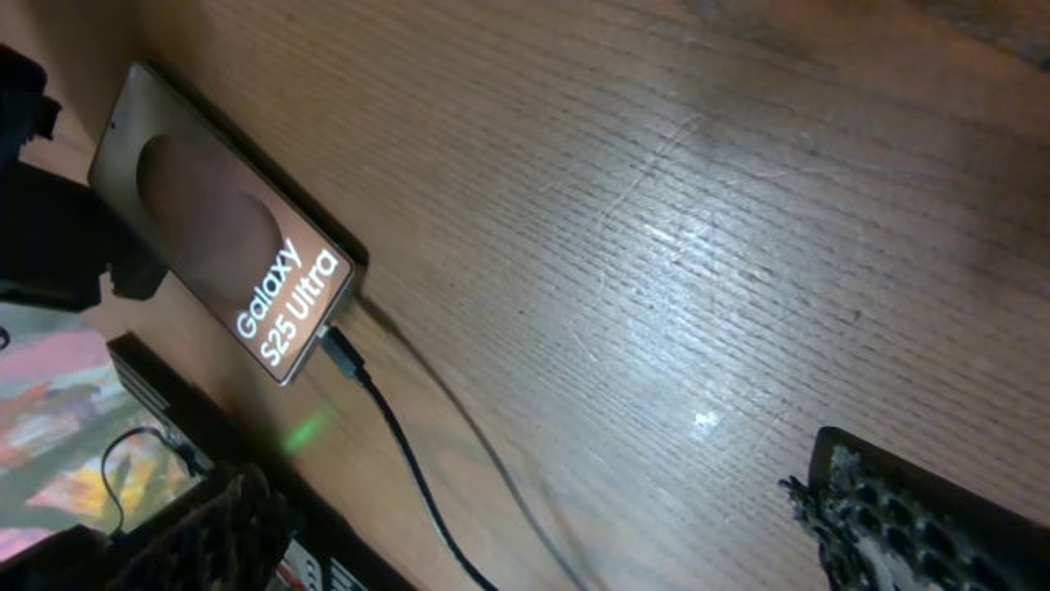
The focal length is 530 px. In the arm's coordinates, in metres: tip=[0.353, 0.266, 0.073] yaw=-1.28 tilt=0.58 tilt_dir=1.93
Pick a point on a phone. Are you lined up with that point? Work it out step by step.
Phone: at (194, 196)
Where the gripper would land: (676, 306)
Error right in the picture ≈ -0.235 m
Error up in the picture ≈ 0.000 m
Picture right, in the arm's axes = (cos(yaw), sin(yaw)) = (cos(-1.28), sin(-1.28)) = (0.287, -0.958)
Picture up, in the arm's axes = (-sin(yaw), cos(yaw)) = (0.958, 0.287)
Move = error right * picture right + error up * picture up = -0.235 * (0.287, -0.958) + 0.000 * (0.958, 0.287) = (-0.067, 0.225) m
Goal = tip + move = (0.353, 0.266) + (-0.067, 0.225) = (0.286, 0.491) m
Length of the move = sqrt((-0.067)^2 + 0.225^2) = 0.235 m
Lined up (within 0.02 m)? 0.235 >= 0.02, so no
